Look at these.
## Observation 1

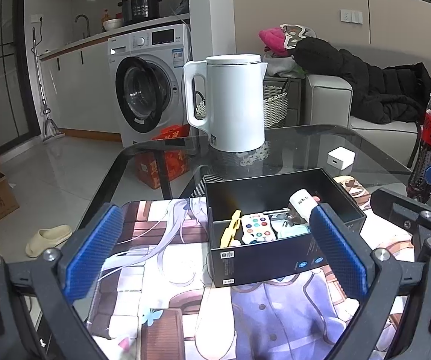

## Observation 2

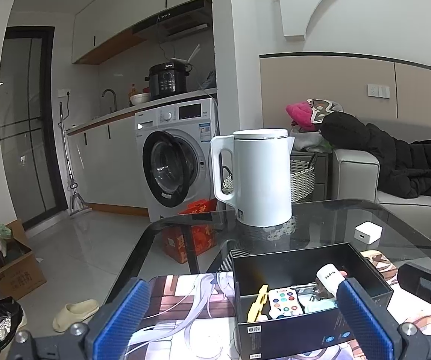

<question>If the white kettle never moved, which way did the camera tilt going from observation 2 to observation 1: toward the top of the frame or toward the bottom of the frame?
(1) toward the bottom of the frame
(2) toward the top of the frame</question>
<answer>(1)</answer>
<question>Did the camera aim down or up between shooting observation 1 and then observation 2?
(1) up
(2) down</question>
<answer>(1)</answer>
